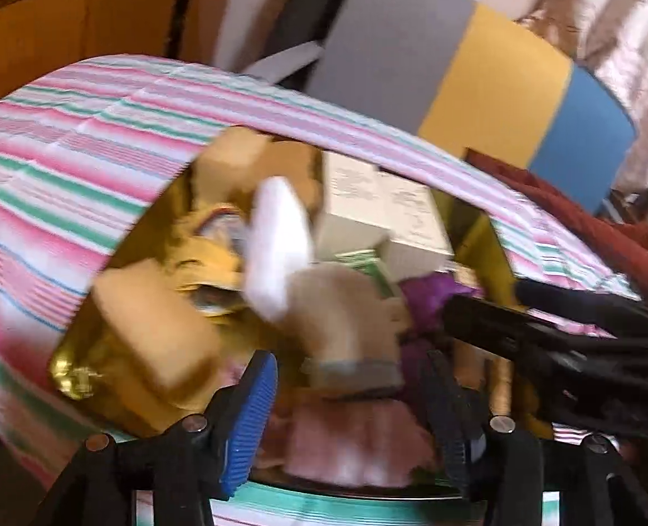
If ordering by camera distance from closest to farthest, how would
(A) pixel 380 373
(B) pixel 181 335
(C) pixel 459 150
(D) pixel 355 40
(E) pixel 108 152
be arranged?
(B) pixel 181 335
(A) pixel 380 373
(E) pixel 108 152
(D) pixel 355 40
(C) pixel 459 150

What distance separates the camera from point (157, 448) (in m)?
0.064

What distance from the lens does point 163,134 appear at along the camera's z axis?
336 mm

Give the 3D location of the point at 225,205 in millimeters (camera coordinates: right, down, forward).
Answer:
(-62, -36, 208)

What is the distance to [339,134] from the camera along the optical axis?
1.457 feet

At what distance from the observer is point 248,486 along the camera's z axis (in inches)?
5.85

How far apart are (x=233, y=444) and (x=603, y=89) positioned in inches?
52.57

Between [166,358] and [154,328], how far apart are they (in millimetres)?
13

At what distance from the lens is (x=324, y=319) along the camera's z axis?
168mm

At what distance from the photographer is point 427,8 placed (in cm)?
77.3

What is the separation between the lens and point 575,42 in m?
0.753

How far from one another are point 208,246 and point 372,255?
4.64 inches

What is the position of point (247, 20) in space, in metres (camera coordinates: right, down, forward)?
(-0.322, -0.963, 1.096)

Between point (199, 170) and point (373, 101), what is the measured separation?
0.860 metres

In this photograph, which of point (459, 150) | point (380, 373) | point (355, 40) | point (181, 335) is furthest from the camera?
point (459, 150)

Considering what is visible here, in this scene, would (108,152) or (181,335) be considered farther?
(108,152)

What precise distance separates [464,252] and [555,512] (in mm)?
269

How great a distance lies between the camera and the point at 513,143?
2.987ft

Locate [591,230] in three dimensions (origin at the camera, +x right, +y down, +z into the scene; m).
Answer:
(0.487, -0.061, 0.487)

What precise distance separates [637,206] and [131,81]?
71.75 inches

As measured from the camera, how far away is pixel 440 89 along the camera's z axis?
0.881m

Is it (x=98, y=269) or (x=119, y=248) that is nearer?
(x=119, y=248)

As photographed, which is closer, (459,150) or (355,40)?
(355,40)
